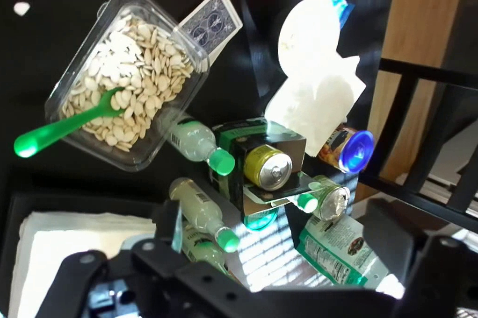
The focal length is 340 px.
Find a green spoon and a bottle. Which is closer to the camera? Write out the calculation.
Green spoon: pixel (32, 141), depth: about 34.7 cm
Bottle: pixel (200, 210), depth: about 49.3 cm
Depths: 34.7 < 49.3
Closer to the camera: green spoon
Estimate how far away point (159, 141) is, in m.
0.450
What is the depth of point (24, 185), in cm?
42.9
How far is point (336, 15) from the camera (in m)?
0.498
